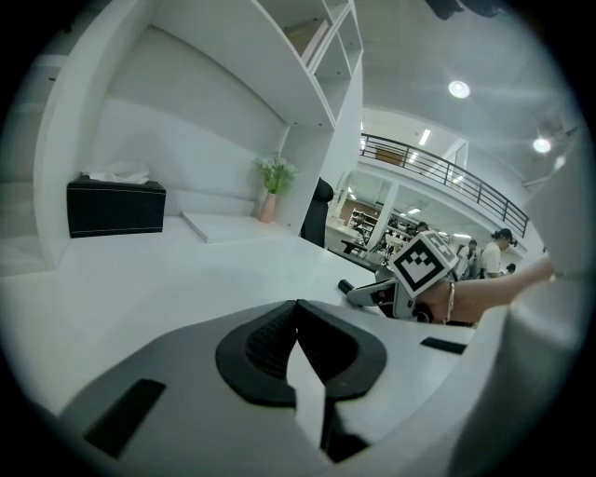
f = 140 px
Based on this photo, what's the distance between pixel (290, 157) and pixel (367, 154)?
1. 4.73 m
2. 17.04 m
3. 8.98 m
1
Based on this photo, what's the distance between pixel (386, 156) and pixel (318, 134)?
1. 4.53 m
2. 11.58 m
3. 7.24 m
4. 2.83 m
1
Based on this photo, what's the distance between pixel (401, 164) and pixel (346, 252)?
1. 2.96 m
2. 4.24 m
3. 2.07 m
2
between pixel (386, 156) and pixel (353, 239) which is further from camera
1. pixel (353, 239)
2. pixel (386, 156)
2
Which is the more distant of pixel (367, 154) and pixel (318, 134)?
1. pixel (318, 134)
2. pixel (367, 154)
2
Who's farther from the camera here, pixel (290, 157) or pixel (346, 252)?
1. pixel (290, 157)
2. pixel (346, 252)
2
